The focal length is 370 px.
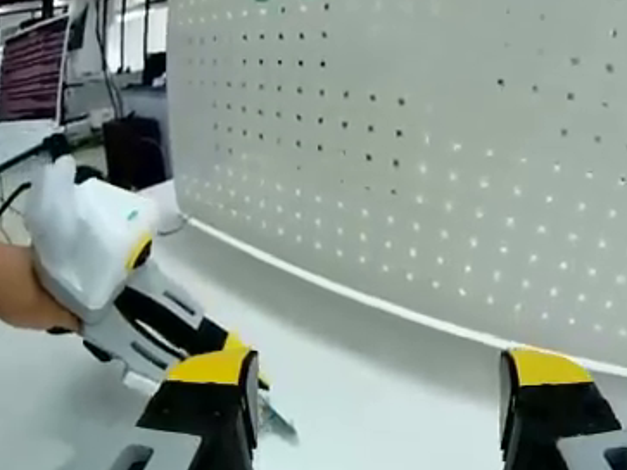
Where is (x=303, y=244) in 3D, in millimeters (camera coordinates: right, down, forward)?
(-11, 10, 397)

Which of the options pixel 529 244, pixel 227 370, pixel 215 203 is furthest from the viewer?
pixel 215 203

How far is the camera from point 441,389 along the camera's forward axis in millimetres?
267

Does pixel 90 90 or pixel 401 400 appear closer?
pixel 401 400

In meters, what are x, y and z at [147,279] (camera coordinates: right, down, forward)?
(-0.119, 0.034, 0.242)

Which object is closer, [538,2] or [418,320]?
[538,2]

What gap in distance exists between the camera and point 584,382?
0.220 feet

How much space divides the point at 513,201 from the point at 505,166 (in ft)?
0.092

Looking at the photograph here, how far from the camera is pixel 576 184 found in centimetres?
21.0

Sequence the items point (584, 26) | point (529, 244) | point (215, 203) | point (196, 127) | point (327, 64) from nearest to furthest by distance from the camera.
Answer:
point (584, 26) → point (529, 244) → point (327, 64) → point (196, 127) → point (215, 203)

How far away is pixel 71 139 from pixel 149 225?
469.1cm

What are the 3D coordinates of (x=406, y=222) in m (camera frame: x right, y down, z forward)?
(0.080, -0.011, 0.310)

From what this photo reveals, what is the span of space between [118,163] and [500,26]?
270.9 centimetres

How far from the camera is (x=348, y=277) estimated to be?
0.378 m

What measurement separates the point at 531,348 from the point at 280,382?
0.224 m

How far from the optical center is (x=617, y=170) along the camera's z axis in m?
0.187

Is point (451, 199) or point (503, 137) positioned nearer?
point (503, 137)

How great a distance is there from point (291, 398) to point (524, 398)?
228mm

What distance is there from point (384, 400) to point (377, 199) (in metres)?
0.171

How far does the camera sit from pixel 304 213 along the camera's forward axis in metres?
0.378

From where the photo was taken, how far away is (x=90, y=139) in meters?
3.795

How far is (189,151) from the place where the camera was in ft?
1.532

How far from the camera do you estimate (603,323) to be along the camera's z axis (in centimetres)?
23.3
